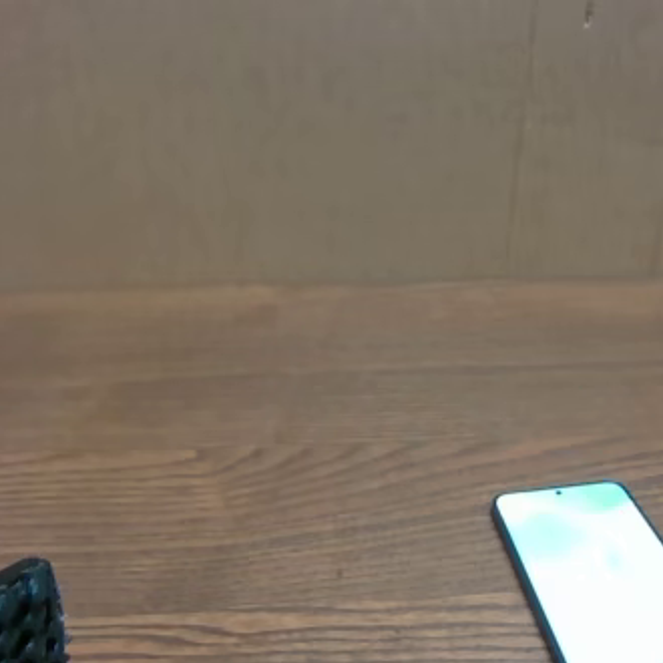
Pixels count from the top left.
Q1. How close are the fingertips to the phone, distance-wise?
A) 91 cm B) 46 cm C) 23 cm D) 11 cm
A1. C

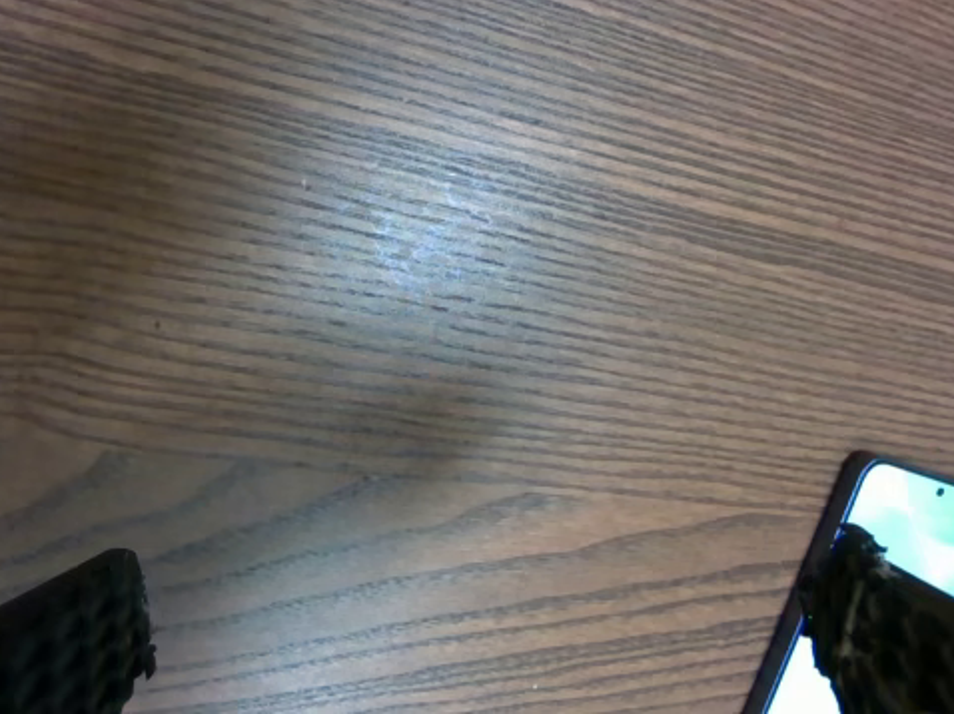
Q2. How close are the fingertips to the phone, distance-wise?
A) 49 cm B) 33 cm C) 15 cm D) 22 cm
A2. D

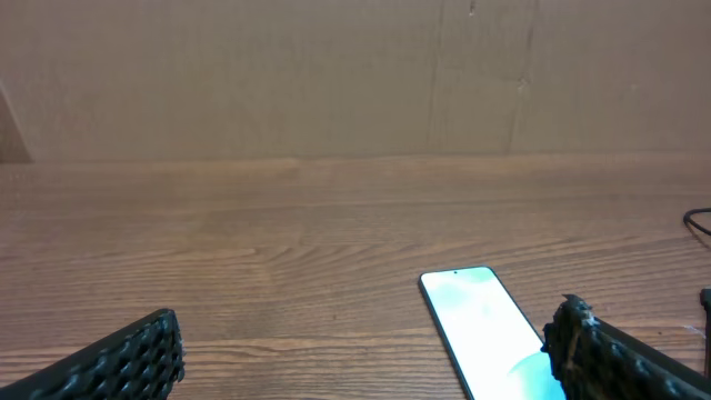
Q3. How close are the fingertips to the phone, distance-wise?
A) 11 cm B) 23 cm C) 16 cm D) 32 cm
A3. B

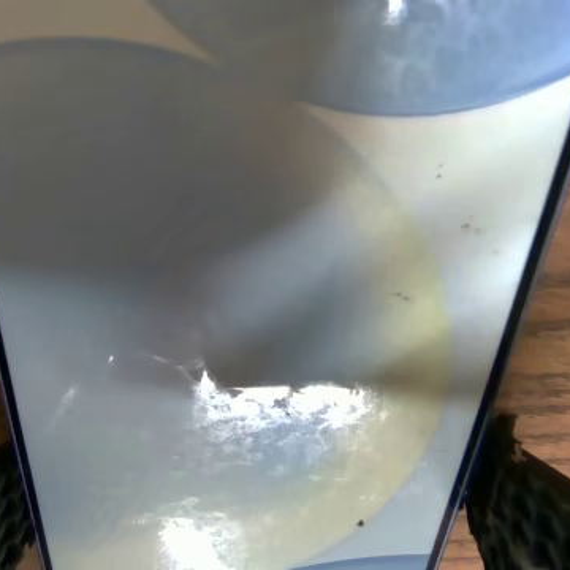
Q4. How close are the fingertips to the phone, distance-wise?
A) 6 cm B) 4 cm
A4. A

